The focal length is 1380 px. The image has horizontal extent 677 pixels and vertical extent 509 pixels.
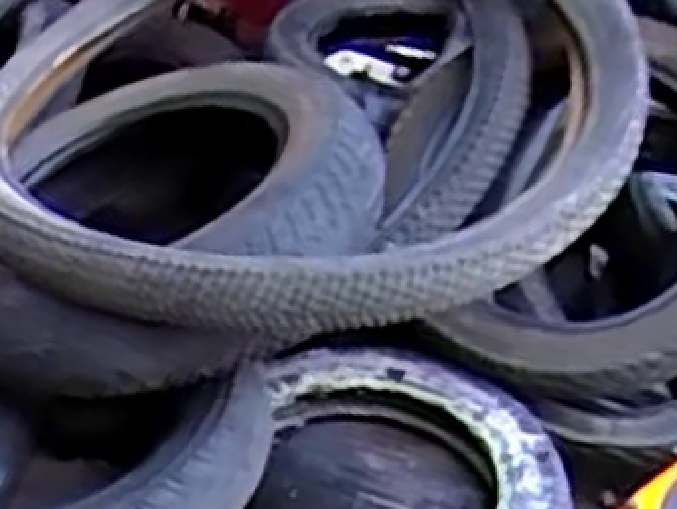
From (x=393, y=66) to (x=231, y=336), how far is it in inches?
34.17

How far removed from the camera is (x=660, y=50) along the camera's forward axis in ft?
4.29

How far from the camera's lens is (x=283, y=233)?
104.3 cm

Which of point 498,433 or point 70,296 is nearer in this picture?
point 70,296

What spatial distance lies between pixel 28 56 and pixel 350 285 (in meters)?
0.52

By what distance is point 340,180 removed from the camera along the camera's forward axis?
3.646 feet

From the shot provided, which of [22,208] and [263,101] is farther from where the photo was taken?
[263,101]

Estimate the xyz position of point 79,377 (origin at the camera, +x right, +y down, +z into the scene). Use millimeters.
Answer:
(-194, 93, 1024)

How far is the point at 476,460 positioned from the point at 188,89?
42.3 cm

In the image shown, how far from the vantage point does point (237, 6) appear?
6.310 ft

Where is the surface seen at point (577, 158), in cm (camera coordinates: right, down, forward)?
(19.4, -7.8, 115.5)

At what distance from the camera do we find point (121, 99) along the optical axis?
1322 millimetres

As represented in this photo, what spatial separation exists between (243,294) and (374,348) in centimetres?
29.8

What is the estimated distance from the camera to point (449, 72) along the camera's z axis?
1.30 meters

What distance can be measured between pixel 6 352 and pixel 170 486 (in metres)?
0.17

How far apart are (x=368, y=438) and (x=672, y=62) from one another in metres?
0.45

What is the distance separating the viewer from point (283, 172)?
3.596 ft

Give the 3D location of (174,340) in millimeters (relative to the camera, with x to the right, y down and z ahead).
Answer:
(-117, 61, 979)

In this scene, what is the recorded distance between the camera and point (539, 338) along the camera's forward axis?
1.21 m

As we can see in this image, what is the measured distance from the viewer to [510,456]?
115.9cm
